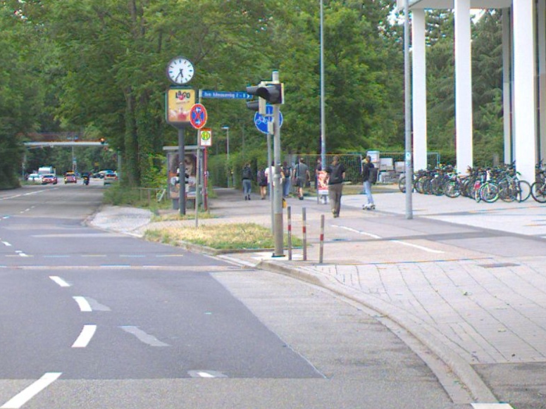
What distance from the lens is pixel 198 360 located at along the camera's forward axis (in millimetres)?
19388

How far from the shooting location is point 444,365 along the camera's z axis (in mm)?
19226

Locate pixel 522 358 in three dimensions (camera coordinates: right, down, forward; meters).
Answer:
(1.98, 1.22, 19.16)

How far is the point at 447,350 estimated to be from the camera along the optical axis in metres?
20.8

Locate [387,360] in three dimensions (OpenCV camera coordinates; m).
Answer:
(0.92, 1.24, 19.44)

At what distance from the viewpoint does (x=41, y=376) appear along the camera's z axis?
17804mm

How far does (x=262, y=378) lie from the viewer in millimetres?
17705

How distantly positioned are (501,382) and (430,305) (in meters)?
9.74

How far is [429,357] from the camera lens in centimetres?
1983

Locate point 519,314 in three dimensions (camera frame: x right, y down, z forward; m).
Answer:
(2.48, 1.10, 24.28)

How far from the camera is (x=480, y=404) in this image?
1577 centimetres

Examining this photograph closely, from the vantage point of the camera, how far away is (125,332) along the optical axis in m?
22.9

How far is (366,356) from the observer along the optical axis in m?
19.9
